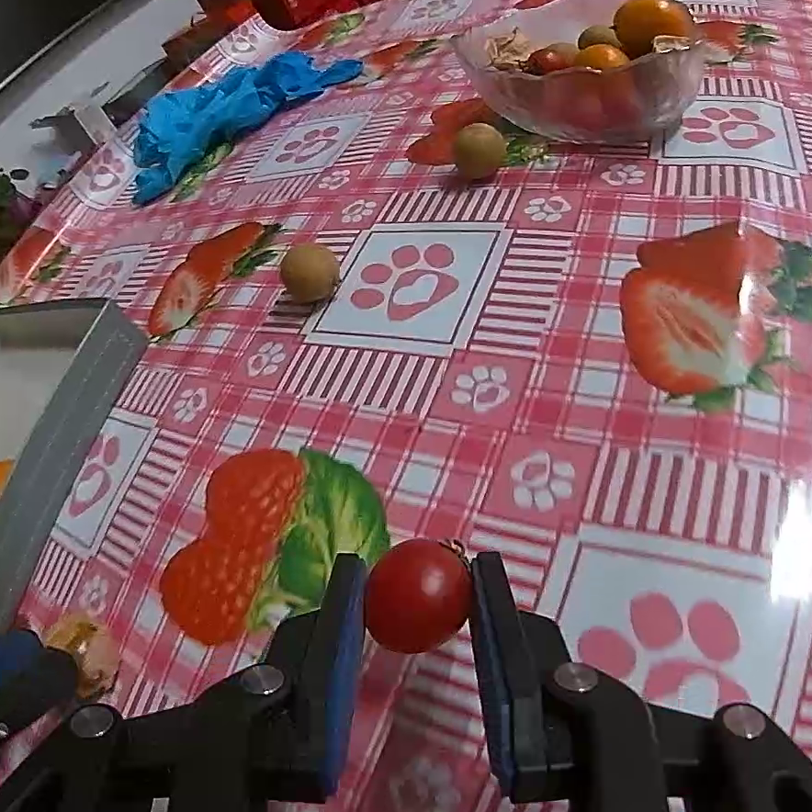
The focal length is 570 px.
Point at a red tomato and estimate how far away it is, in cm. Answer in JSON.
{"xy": [420, 592], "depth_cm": 10.8}
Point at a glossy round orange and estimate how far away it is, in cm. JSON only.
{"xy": [649, 16], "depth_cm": 20.2}
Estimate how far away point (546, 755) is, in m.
0.065
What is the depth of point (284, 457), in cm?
20.0
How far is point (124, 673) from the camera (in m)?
0.176
